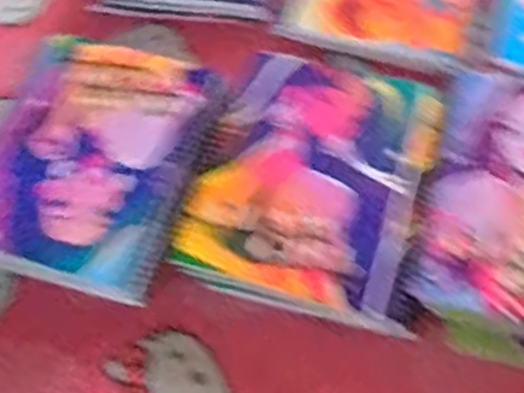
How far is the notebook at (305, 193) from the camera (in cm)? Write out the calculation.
Edge pixels: (345, 59), (283, 308)
True span ≈ 19.3 cm
Apparent span = √((345 − 283)² + (308 − 59)²) = 257 px
Focal length ≈ 840 px
Depth = focal length × true span ÷ apparent span = 840 × 19.3 ÷ 257 = 63.1 cm
